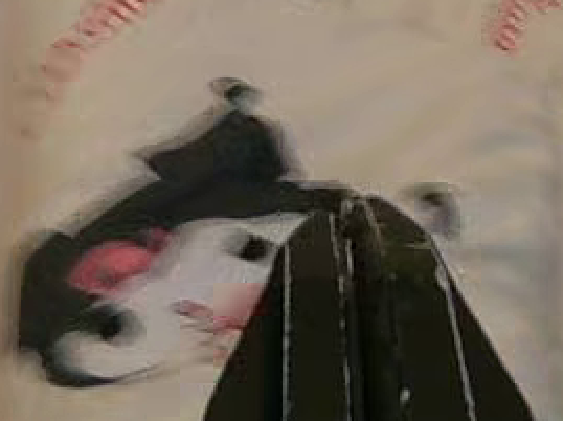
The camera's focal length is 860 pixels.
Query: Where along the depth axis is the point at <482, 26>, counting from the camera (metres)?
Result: 0.636 metres.
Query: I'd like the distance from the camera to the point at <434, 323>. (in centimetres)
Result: About 8.2 centimetres from the camera.
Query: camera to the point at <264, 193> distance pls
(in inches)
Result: I'd say 15.7 inches.
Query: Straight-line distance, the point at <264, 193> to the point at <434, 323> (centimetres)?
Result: About 31.9 centimetres, straight-line.
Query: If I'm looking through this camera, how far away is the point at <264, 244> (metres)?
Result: Roughly 0.377 metres from the viewpoint.
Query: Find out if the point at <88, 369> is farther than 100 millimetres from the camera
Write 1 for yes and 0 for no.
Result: 1
